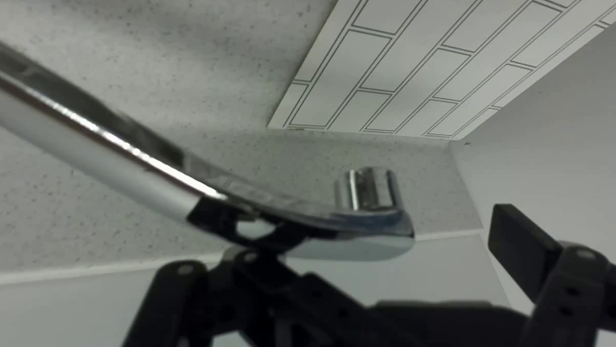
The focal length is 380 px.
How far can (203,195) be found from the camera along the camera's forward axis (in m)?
0.09

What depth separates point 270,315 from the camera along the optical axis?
101mm

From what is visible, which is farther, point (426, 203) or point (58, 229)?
point (426, 203)

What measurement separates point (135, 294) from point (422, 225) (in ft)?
0.76

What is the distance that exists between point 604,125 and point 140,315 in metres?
0.37

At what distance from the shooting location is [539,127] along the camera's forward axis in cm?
35.0

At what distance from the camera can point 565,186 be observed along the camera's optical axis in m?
0.33

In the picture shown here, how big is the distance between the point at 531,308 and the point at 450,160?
156 millimetres

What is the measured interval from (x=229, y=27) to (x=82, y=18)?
0.07 m

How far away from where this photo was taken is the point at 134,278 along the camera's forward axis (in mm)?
223

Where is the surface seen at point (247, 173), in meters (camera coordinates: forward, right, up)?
(0.274, -0.044, 0.000)

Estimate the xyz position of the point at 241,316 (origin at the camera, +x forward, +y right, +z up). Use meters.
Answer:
(0.118, -0.020, -0.044)

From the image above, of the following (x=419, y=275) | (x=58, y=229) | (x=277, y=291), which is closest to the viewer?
(x=277, y=291)

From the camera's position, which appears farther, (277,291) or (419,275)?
(419,275)

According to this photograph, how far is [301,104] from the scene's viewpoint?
278 mm

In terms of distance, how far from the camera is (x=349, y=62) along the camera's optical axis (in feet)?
0.82

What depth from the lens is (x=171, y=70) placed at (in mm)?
225
